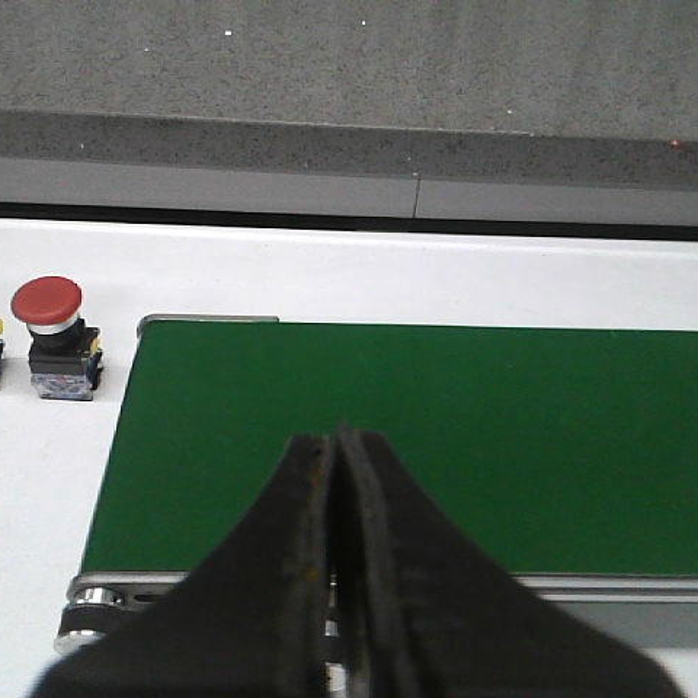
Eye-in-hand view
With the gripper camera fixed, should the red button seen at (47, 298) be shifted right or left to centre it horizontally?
right
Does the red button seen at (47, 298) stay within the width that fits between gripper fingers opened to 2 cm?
no
